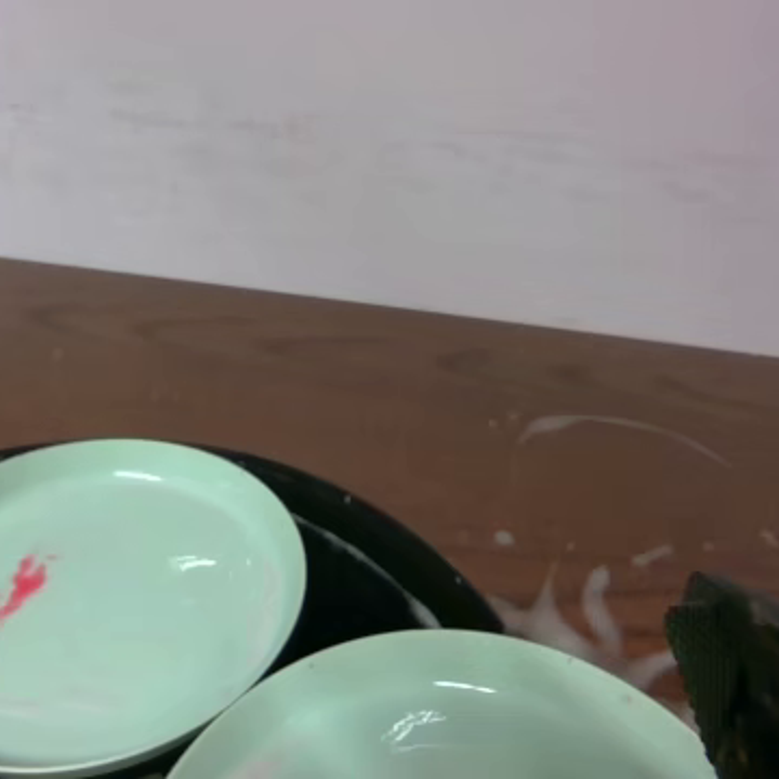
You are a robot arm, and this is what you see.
Operator: Determine the axial distance between the fingertips and the stained green plate @ (76, 596).
[A] 170 millimeters [B] 245 millimeters
Robot: [A] 170 millimeters
Operator: How far apart sideways are the gripper tips and the stained green plate @ (76, 596), and in what direction?
[A] 104 millimeters right [B] 104 millimeters left
Robot: [B] 104 millimeters left
